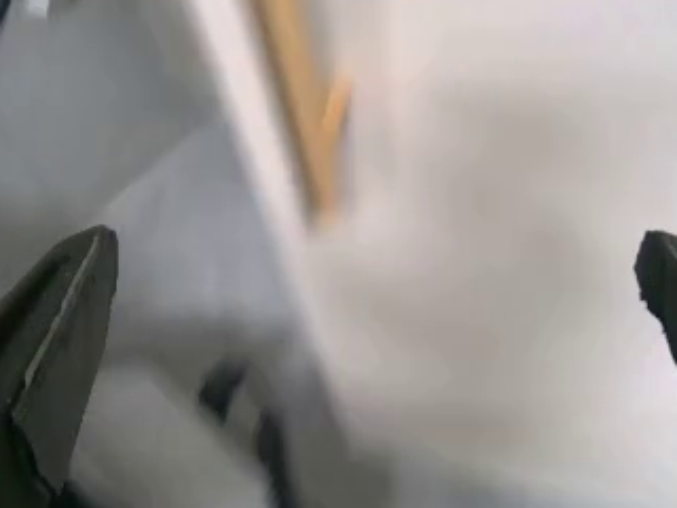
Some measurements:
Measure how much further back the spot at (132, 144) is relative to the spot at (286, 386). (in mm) 121
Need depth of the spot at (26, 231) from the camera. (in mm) 870
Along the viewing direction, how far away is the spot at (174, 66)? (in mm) 873
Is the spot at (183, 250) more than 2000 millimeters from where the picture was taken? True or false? False.
